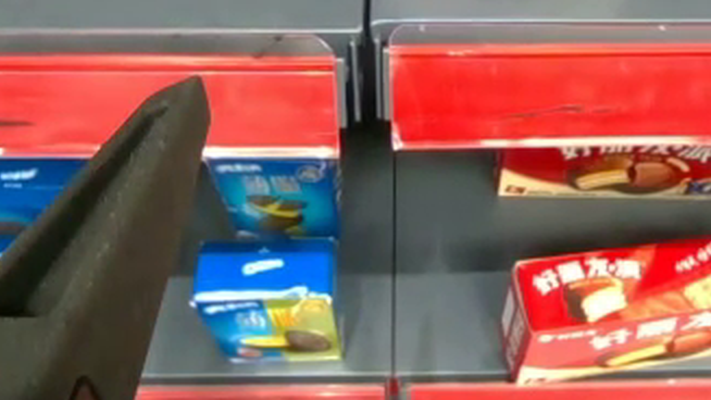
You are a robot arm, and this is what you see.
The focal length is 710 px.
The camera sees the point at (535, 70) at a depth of 25cm.
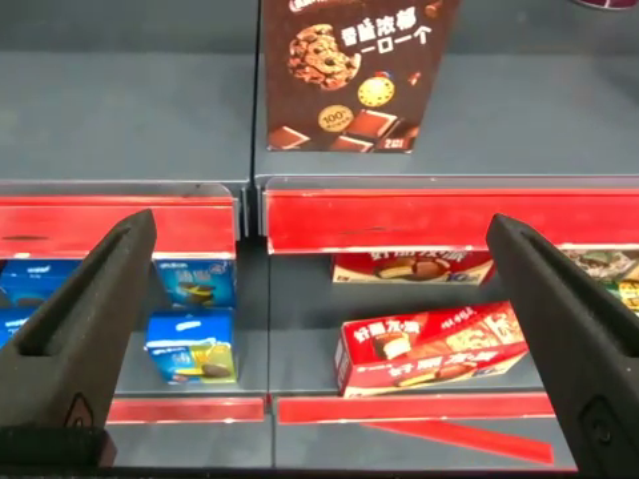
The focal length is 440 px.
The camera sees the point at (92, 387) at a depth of 8cm.
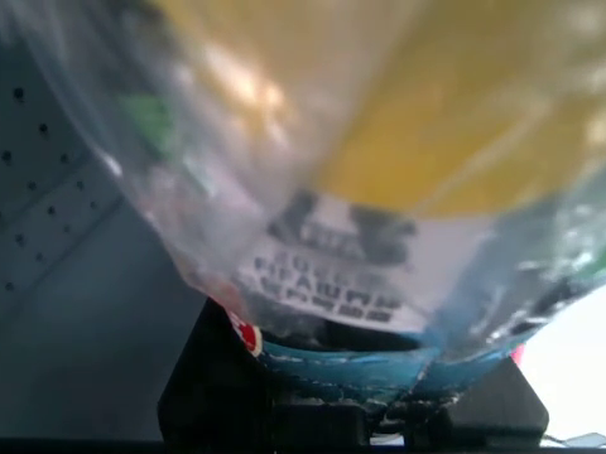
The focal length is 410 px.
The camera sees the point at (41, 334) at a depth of 28cm.
